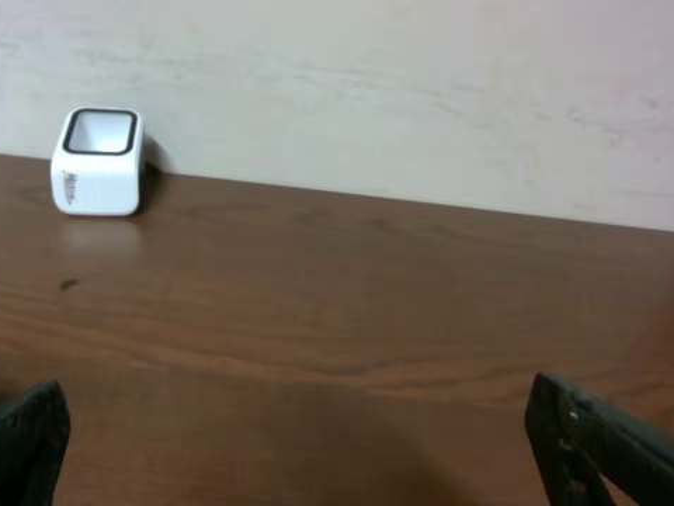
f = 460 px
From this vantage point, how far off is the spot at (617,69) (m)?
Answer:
approx. 0.528 metres
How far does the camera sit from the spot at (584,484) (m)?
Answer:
approx. 0.087 metres
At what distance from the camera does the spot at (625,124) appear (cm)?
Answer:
approx. 56.0 centimetres
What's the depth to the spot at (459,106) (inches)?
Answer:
approx. 21.4 inches
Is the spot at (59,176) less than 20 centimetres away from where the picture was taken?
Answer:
no
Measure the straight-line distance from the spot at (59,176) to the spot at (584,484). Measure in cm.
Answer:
approx. 48.3 centimetres
